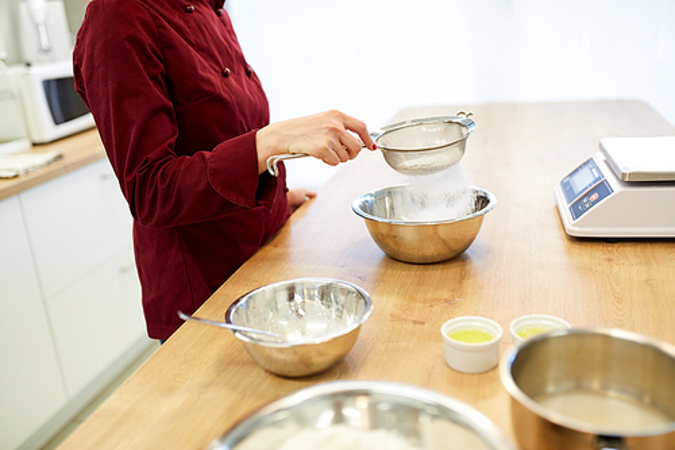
If you measured the stainless steel mixing bowl at (301, 323) with a tape, what would you get along its longest side?
Options: 0.6 feet | 0.3 feet
0.6 feet
Longest visible extent of the sieve handle at (294, 156)?
0.6 feet
I want to know how far the sieve handle at (294, 156) is from the camera.
Options: 2.7 feet | 1.1 feet | 1.7 feet | 4.3 feet
4.3 feet
